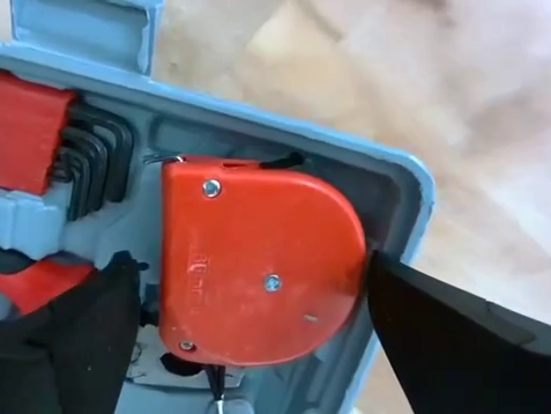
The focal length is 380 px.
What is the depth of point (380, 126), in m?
0.12
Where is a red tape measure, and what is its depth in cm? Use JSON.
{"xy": [258, 266], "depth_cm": 9.8}
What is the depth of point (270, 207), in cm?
9.3
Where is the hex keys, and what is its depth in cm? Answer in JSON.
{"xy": [74, 146], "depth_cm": 10.8}
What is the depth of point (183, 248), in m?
0.10
